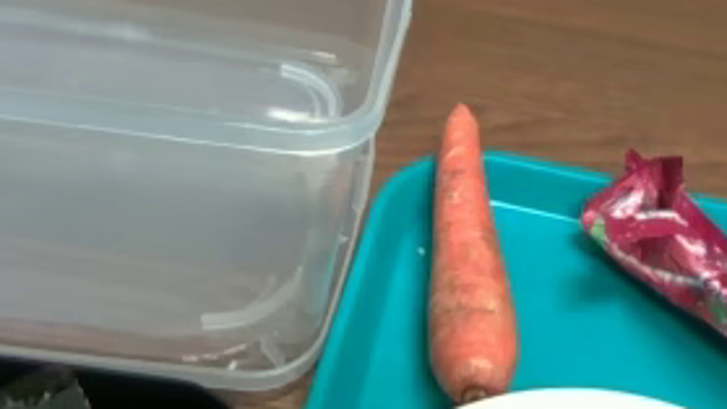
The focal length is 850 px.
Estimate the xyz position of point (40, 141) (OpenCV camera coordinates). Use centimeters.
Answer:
(-8.1, -1.7, 22.9)

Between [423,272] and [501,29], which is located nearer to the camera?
[423,272]

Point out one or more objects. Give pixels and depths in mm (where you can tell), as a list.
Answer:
- carrot [470, 259]: 288 mm
- tub [1, 89]

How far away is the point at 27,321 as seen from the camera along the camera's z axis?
0.289 m

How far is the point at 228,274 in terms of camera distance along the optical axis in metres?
0.299

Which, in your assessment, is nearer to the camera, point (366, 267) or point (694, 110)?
point (366, 267)

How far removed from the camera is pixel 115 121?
21.7cm

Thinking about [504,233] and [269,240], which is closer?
[269,240]

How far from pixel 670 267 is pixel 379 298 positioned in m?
0.104

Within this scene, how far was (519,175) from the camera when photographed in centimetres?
34.4

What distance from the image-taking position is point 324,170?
220 mm

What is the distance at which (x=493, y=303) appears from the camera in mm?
275

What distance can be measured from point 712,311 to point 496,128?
0.463ft

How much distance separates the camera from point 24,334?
0.932 ft

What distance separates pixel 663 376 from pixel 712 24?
27.1 centimetres

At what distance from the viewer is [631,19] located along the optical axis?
0.473 metres

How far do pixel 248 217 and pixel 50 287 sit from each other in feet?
0.285

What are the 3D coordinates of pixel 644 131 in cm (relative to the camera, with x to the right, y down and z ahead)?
(13.7, -3.5, 39.7)
